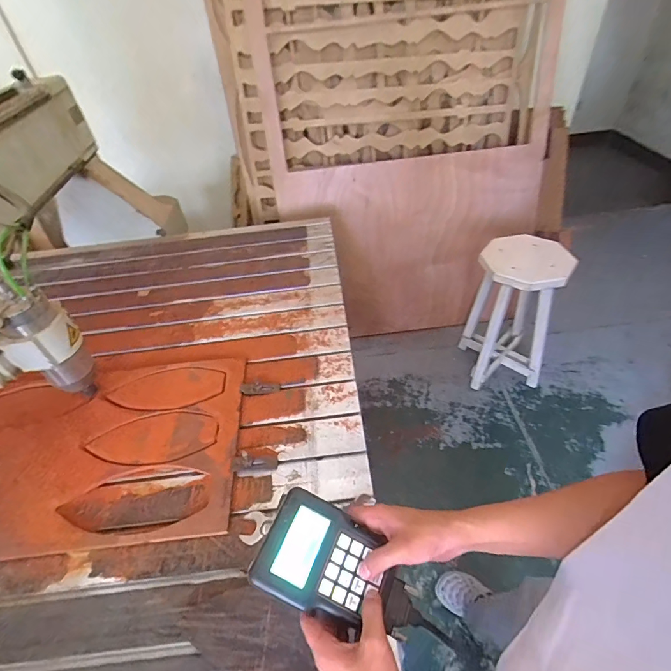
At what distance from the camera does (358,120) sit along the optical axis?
174.1cm

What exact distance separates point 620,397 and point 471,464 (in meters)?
0.80

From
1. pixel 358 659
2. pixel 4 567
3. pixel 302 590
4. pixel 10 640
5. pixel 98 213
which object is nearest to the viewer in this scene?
pixel 358 659

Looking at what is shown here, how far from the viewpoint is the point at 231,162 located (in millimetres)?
2249

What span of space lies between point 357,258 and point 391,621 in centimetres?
164.5

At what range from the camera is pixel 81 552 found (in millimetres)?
742

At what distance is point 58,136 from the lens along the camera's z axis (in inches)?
49.75

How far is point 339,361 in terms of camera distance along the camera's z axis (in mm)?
1033

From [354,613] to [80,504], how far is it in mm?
672

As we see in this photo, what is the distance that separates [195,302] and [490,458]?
4.195ft

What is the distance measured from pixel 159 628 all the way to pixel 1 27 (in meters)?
2.43

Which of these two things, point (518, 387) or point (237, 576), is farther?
point (518, 387)

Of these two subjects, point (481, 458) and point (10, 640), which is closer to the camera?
point (10, 640)

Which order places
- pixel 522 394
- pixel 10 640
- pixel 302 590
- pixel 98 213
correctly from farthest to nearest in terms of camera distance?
pixel 522 394 → pixel 98 213 → pixel 10 640 → pixel 302 590

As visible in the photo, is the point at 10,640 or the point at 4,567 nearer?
the point at 10,640

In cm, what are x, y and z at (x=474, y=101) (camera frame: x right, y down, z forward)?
(62.3, -105.0, 175.8)

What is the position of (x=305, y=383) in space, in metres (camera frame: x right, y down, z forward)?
(-0.077, 0.121, 0.993)

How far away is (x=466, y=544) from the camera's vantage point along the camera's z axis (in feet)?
1.41

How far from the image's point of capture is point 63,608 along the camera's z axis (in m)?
0.68

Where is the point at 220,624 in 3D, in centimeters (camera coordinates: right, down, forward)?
(-18.5, 46.4, 62.8)

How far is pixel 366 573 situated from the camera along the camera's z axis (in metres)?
0.42

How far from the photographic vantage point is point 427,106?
1.79 meters

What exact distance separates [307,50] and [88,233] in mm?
1139
